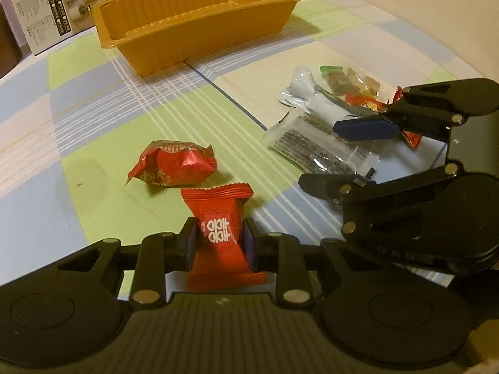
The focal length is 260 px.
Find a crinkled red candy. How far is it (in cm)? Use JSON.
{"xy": [173, 163], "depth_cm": 17.8}
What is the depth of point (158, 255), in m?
0.084
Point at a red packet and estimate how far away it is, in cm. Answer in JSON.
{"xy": [220, 232], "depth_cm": 13.7}
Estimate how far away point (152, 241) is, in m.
0.097
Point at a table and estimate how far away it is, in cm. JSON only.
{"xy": [22, 136], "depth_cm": 24.6}
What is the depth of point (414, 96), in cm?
14.1
